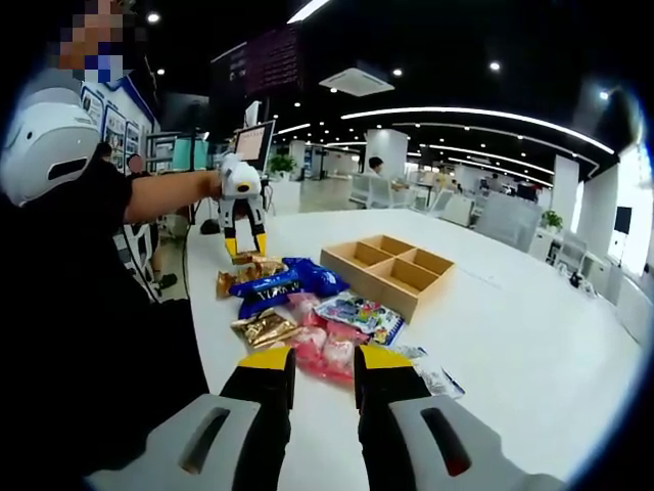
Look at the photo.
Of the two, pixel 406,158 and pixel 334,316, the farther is pixel 406,158.
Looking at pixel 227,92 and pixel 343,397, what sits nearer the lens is pixel 343,397.
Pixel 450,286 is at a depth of 39 cm.
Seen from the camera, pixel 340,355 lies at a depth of 20 cm.
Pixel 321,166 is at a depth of 512 cm.
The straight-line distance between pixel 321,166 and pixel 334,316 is 532 cm.
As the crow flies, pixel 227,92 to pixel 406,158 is 517 cm.
